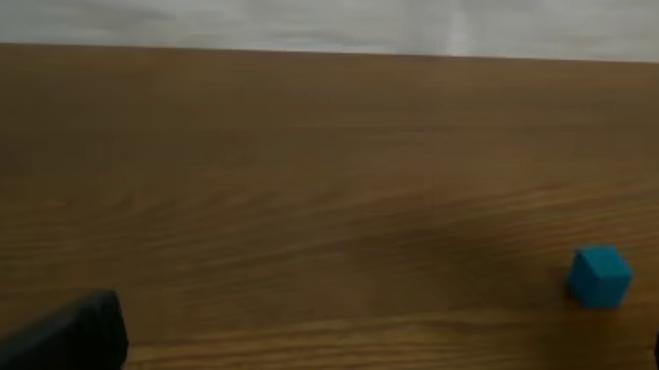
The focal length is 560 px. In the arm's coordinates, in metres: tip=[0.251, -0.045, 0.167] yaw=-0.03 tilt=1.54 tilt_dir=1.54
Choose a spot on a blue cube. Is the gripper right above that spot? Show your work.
Blue cube: at (599, 276)
Where the gripper would land: below the picture
Error right in the picture ≈ 0.146 m
Error up in the picture ≈ 0.192 m
Picture right, in the arm's axes = (cos(yaw), sin(yaw)) = (cos(-0.03), sin(-0.03)) = (1.000, -0.030)
Picture up, in the arm's axes = (-sin(yaw), cos(yaw)) = (0.030, 1.000)
Move = error right × picture right + error up × picture up = 0.146 × (1.000, -0.030) + 0.192 × (0.030, 1.000) = (0.152, 0.188) m
New position = tip + move = (0.251, -0.045) + (0.152, 0.188) = (0.403, 0.143) m
Distance to move = √(0.152² + 0.188²) = 0.242 m
Lined up (within 0.02 m)? 0.242 ≥ 0.02, so no
